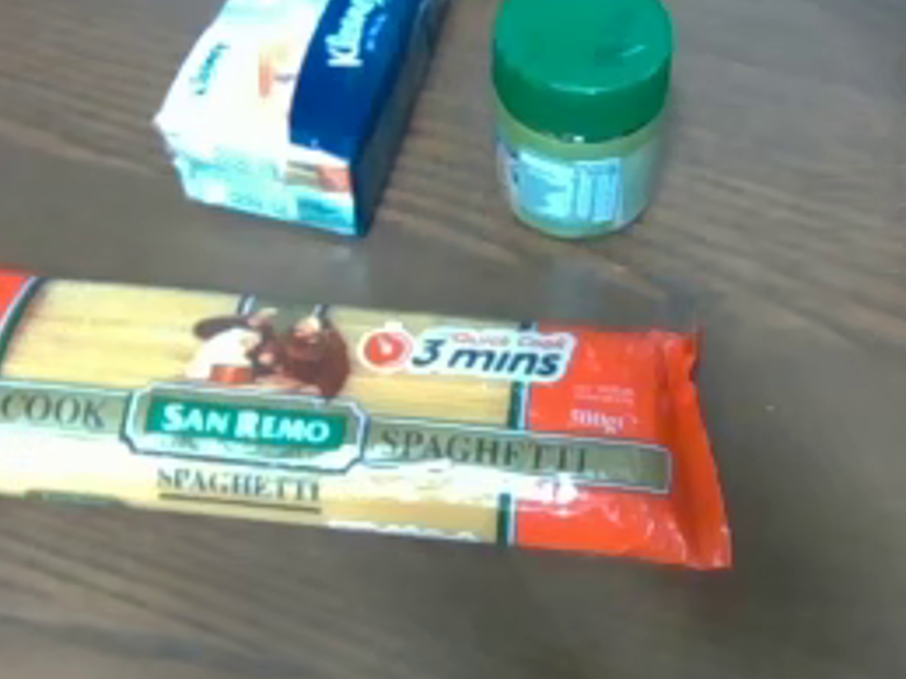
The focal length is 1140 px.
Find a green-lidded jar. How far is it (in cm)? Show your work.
Location: (582, 26)
Opposite edges: (498, 101), (666, 101)
Apparent size = 666 - 498 = 168 px
Actual size ≈ 6.0 cm
Depth = focal length × actual size / apparent size = 1140 × 6.0 / 168 = 40.7 cm
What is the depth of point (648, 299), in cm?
45.5
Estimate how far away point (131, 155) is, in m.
0.473
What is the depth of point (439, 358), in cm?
39.8
